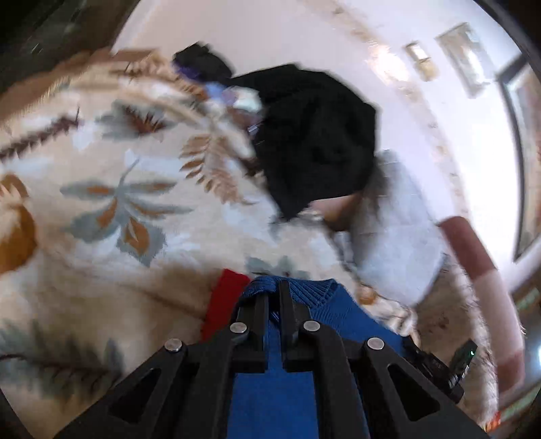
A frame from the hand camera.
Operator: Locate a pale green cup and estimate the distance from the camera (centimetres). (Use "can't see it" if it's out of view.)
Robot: can't see it
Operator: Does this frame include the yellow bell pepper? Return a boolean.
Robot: False
Operator: Guess how far the cream leaf-patterned blanket @ (118, 188) is from the lens. Roughly is fine. (Use "can't see it" if it's out of view.)
Robot: 19 cm from the camera.
Operator: What's the depth to the surface at (419, 117)? Roughly is fine.
Robot: Its depth is about 59 cm.
